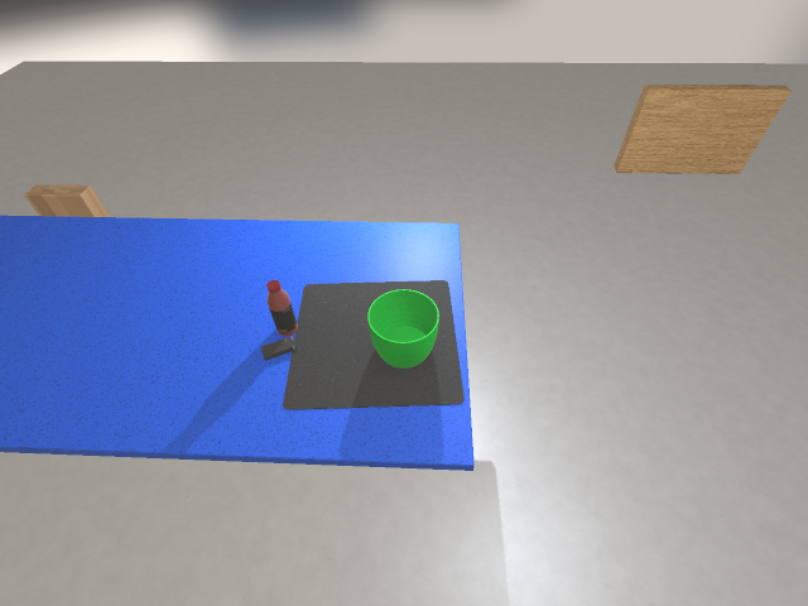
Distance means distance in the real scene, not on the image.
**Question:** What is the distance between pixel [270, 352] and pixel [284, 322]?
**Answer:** 7.8 cm

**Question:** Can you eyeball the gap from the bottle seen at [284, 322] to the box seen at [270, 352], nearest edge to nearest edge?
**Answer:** 1.6 cm

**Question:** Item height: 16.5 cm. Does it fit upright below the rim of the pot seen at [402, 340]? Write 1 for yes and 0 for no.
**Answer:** 0

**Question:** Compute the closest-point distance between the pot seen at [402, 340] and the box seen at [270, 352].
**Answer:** 18.8 cm

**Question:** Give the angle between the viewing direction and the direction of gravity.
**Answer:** 43°

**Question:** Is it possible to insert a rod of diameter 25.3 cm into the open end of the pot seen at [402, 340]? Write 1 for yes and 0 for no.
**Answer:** 0

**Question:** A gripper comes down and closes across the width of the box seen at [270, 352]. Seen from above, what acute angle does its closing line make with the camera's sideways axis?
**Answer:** 66°

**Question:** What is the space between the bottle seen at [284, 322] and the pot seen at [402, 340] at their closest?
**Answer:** 19.7 cm

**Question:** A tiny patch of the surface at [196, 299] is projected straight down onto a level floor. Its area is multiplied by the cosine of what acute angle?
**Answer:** 0°

